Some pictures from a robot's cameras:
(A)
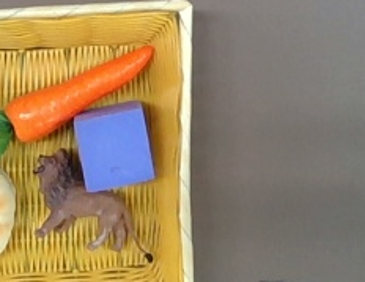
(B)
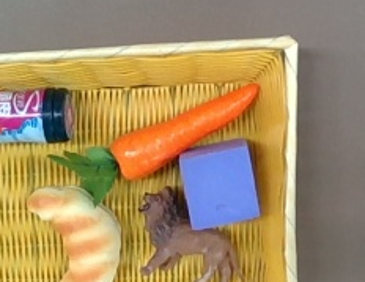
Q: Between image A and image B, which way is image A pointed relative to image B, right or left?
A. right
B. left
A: A.
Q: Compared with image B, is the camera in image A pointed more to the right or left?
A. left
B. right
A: B.
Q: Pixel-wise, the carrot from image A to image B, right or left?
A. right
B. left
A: A.
